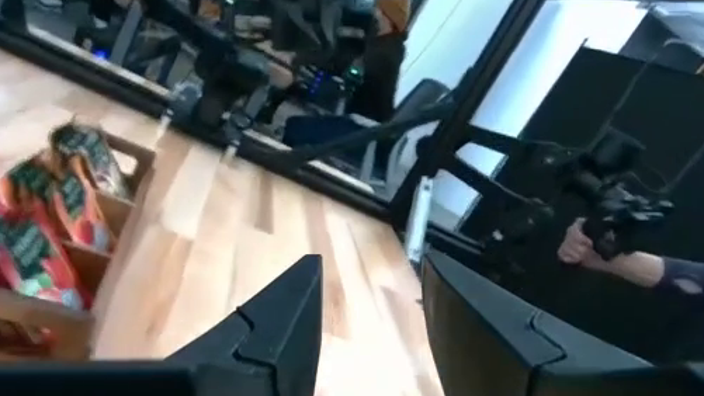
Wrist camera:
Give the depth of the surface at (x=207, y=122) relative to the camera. about 70 centimetres
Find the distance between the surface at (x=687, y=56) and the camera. about 287 centimetres
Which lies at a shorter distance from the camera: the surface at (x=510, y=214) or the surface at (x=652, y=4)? the surface at (x=510, y=214)
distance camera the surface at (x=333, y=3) about 58 centimetres
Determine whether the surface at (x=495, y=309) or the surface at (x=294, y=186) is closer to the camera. the surface at (x=495, y=309)
